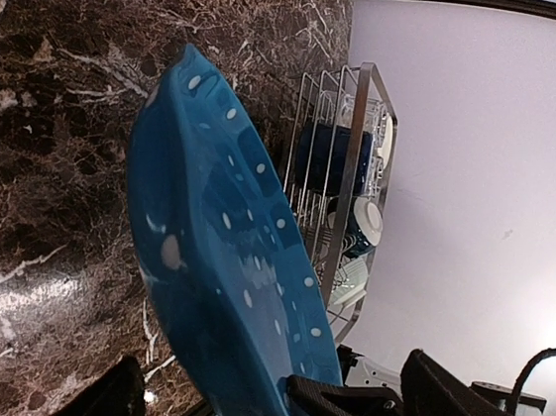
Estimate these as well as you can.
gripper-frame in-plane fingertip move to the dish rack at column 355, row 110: right by 9.3 centimeters / up by 2.7 centimeters
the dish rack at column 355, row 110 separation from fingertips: 31.6 centimeters
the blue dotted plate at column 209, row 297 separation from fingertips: 3.5 centimeters
